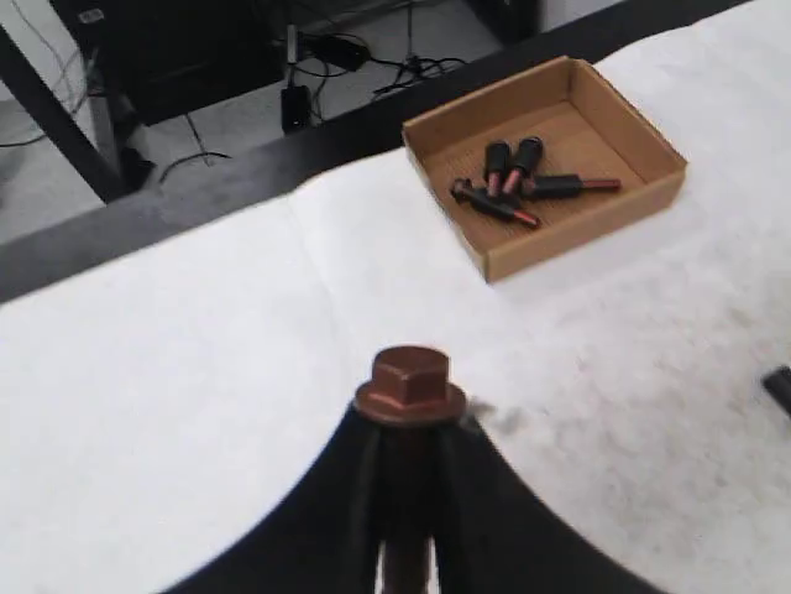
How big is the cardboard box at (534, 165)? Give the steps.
True span: about 16.3 cm
Endpoints: (442, 205), (643, 118)
Span in the image = sqrt((643 - 442)^2 + (205 - 118)^2) = 219 px
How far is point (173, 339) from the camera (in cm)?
45.6
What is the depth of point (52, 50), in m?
1.849
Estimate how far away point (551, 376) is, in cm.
39.8
